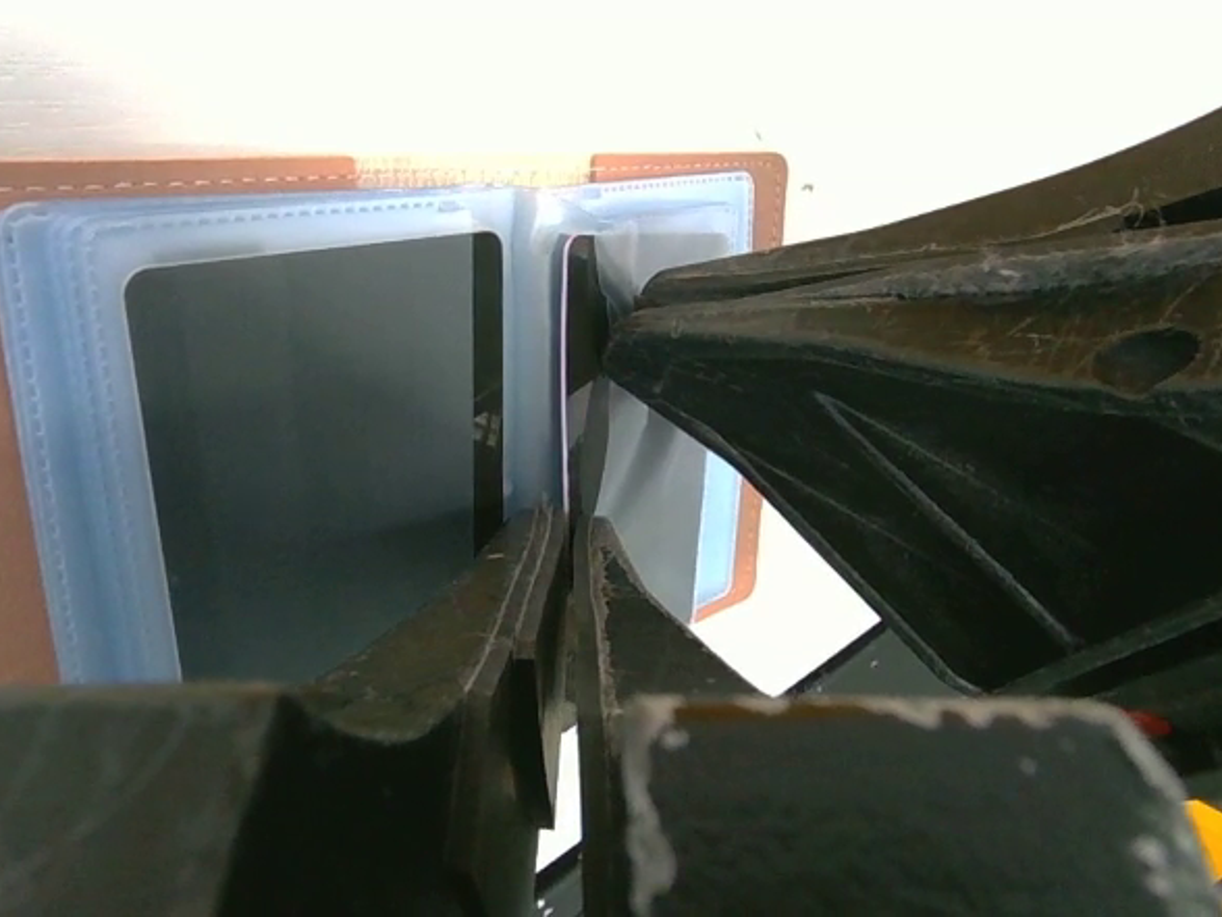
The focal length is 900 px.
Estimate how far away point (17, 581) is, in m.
0.108
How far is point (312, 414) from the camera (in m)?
0.128
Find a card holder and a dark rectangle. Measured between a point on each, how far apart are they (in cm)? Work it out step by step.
Card holder: at (258, 610), depth ≈ 12.9 cm
Dark rectangle: at (312, 354), depth ≈ 12.6 cm
Offset across the image ≈ 3.8 cm
Depth offset = 12.9 - 12.6 = 0.3 cm
Straight-line distance = √(offset across the image² + depth offset²) = √(3.8² + 0.3²) = 3.8 cm
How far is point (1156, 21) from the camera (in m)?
0.315
